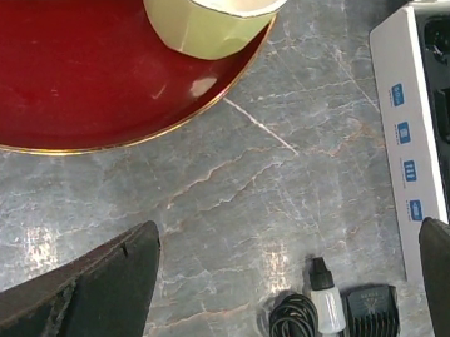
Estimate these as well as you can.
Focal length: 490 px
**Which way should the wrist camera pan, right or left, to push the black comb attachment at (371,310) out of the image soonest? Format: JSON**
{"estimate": "left"}

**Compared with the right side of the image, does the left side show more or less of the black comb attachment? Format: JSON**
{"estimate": "less"}

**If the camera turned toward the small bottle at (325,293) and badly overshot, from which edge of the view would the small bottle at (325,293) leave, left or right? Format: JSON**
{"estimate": "left"}

